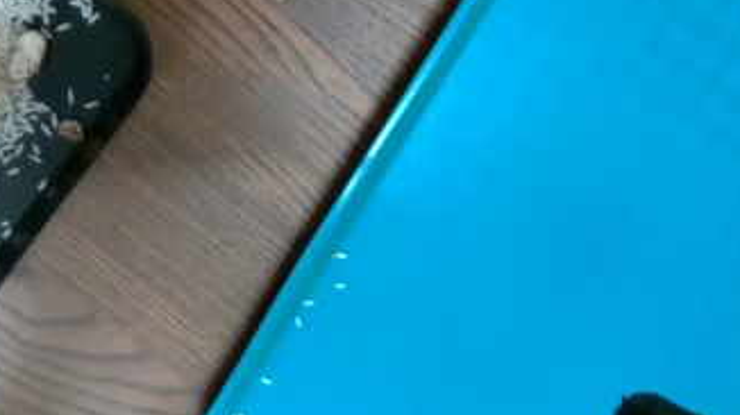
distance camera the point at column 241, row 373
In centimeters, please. 34.7
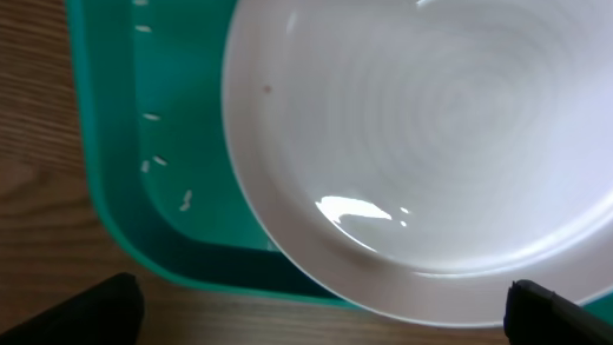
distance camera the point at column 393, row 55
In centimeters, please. 14.0
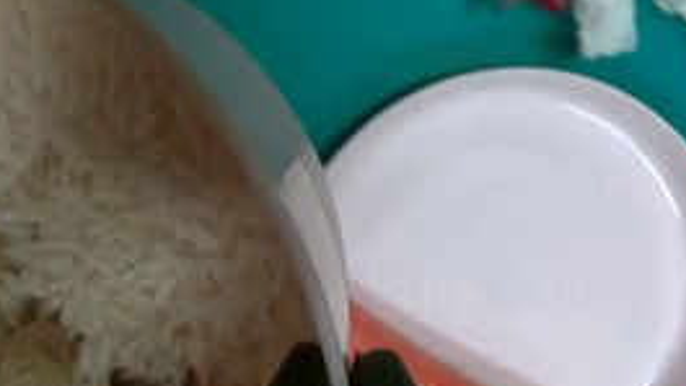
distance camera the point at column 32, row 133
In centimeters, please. 14.1
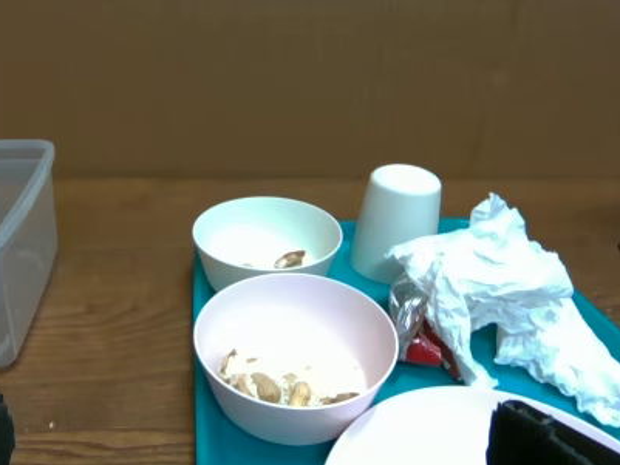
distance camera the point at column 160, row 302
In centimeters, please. 38.4
